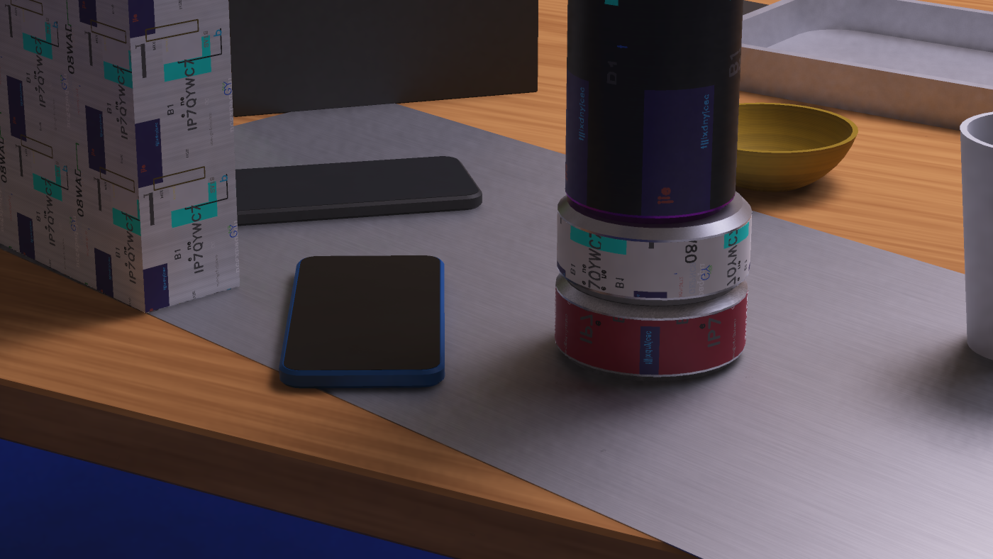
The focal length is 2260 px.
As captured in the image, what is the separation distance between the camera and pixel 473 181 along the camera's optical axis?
1.21 m

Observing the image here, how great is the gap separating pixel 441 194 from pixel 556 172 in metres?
0.09

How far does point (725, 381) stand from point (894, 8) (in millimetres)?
616

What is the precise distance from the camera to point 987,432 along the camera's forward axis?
0.93 m

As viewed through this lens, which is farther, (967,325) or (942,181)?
(942,181)

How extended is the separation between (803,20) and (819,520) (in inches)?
29.11

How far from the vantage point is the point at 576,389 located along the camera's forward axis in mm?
970

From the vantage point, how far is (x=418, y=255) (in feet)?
3.62

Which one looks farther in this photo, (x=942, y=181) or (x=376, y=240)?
(x=942, y=181)

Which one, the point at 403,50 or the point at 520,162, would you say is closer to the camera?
the point at 520,162

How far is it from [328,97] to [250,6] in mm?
75

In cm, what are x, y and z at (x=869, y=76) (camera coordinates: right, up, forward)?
(22.4, 12.2, 135.9)

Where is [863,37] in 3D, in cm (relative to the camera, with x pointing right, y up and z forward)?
(24.8, 16.4, 153.0)

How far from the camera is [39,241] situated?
1111 mm

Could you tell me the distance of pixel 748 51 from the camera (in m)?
1.40

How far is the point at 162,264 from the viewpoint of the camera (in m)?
1.05

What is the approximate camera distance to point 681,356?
0.97m

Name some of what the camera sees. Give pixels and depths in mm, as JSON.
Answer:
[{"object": "phone", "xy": [365, 323], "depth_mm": 1020}]
